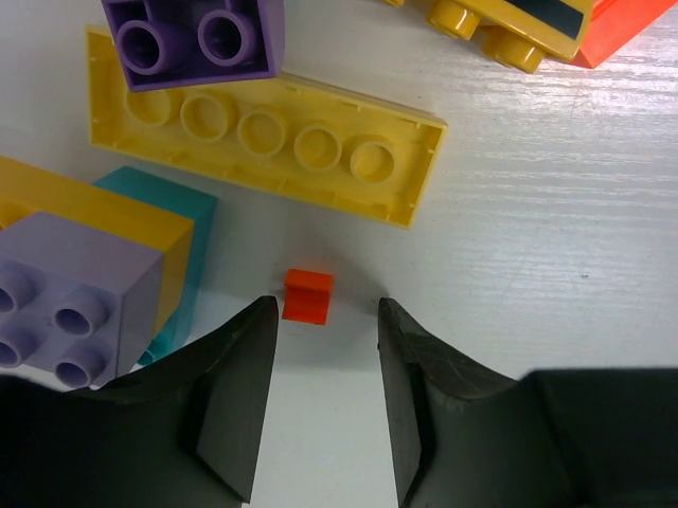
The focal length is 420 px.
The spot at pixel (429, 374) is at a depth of 0.08 m.
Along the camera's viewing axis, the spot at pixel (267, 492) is 0.22 m out.
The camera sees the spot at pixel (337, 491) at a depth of 0.21 m.
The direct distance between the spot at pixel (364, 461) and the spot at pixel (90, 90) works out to 0.18 m.
